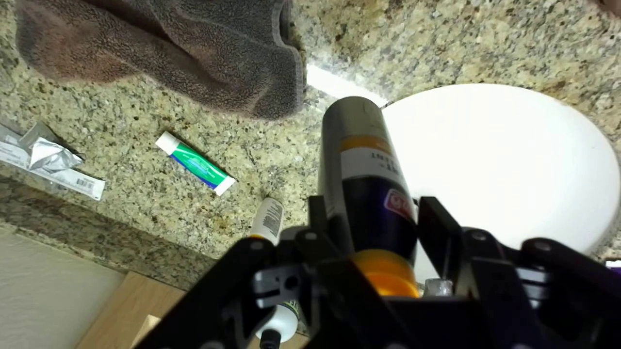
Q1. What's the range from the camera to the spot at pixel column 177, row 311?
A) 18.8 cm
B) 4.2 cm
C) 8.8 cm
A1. C) 8.8 cm

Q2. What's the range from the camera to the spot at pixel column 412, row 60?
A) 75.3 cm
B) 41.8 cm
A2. B) 41.8 cm

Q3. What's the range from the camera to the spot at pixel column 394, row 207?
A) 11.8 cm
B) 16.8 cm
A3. B) 16.8 cm

